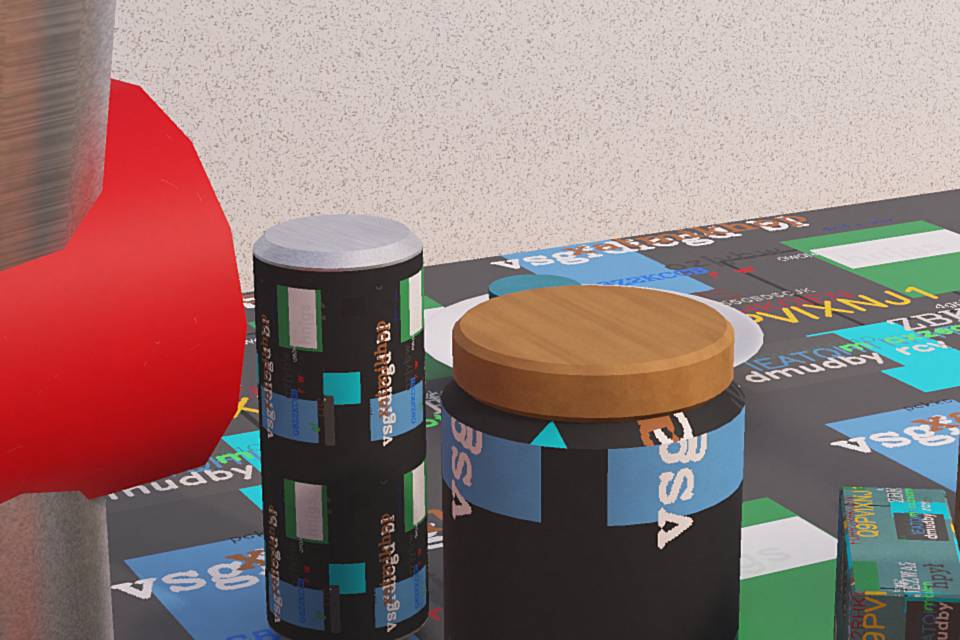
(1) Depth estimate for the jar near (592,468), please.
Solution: 56.1 cm
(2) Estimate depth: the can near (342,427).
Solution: 70.2 cm
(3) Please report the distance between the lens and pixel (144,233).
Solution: 51.7 cm
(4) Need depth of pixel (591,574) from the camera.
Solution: 57.0 cm
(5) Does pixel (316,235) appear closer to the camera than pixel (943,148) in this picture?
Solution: yes
